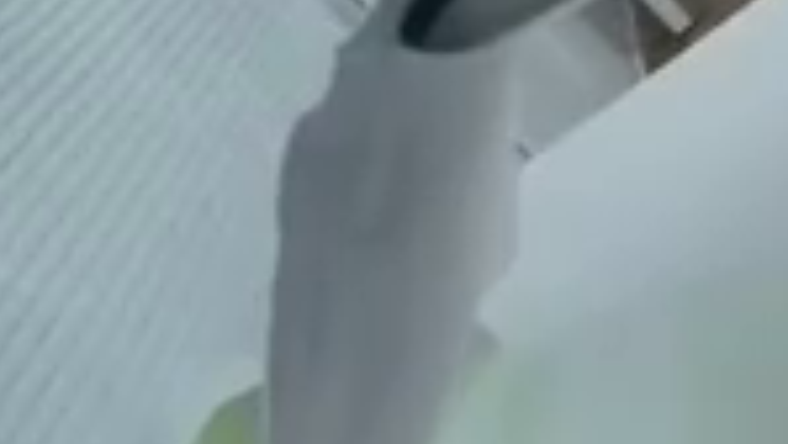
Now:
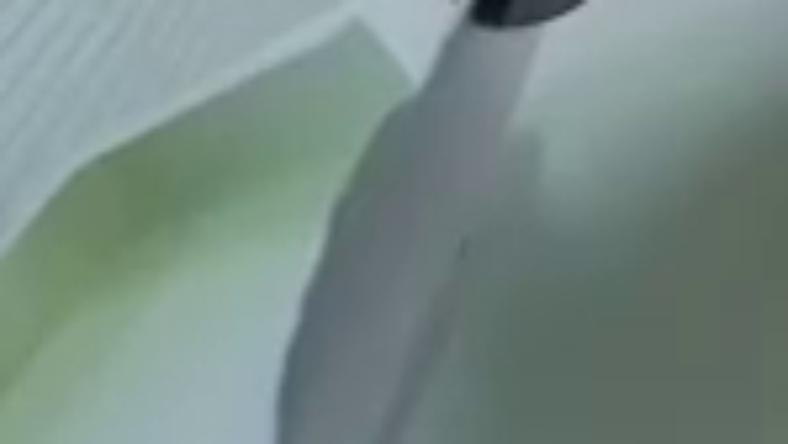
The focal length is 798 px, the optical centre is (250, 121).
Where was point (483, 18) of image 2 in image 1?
moved
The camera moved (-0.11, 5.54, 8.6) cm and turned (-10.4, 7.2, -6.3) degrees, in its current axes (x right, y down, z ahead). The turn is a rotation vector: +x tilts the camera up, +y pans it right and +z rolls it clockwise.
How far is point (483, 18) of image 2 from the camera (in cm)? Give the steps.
In image 1: it moved, so can't triangulate
Depth ≈ 15.7 cm
